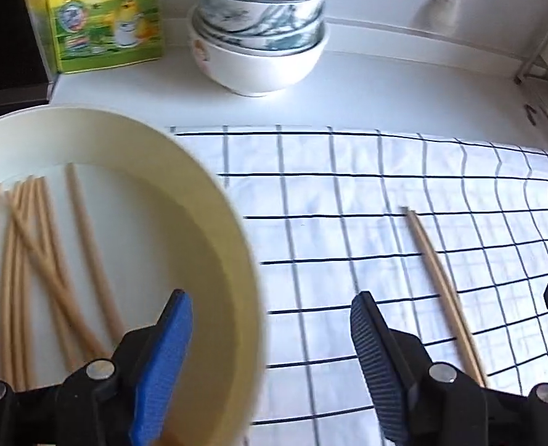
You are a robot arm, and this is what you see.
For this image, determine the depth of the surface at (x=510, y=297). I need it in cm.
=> 30 centimetres
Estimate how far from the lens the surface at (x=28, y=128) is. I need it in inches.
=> 9 inches
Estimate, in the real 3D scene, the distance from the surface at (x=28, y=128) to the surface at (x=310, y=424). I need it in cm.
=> 30 centimetres
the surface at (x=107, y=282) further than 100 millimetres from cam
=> Yes
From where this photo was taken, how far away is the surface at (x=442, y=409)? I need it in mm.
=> 66 millimetres
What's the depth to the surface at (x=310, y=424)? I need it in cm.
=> 23 centimetres
